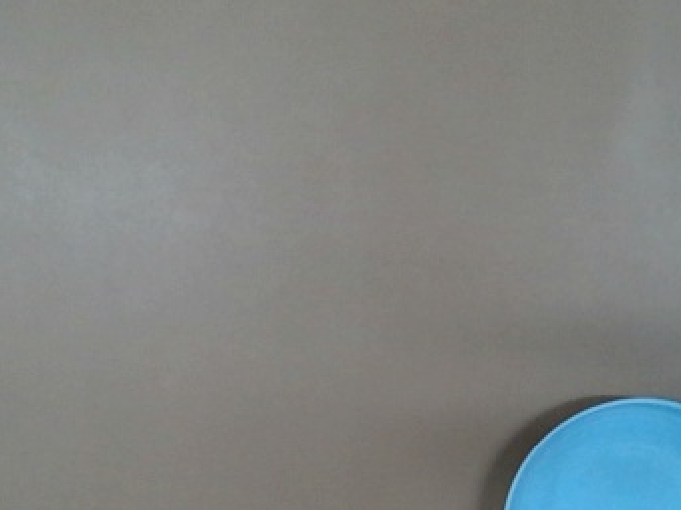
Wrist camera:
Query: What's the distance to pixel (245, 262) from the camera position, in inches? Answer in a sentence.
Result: The distance between the lens and pixel (245, 262) is 23.2 in.
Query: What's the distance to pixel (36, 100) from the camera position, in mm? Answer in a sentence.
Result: Relative to the camera, pixel (36, 100) sits at a depth of 592 mm.
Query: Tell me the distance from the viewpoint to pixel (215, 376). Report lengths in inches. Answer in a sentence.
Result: Along the camera's viewing axis, pixel (215, 376) is 23.1 in out.
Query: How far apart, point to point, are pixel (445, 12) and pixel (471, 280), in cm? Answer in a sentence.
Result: The distance from pixel (445, 12) to pixel (471, 280) is 20.2 cm.
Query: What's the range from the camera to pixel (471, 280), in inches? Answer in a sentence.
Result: From where the picture was taken, pixel (471, 280) is about 23.2 in away.
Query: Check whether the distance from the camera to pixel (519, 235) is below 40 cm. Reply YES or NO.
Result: NO
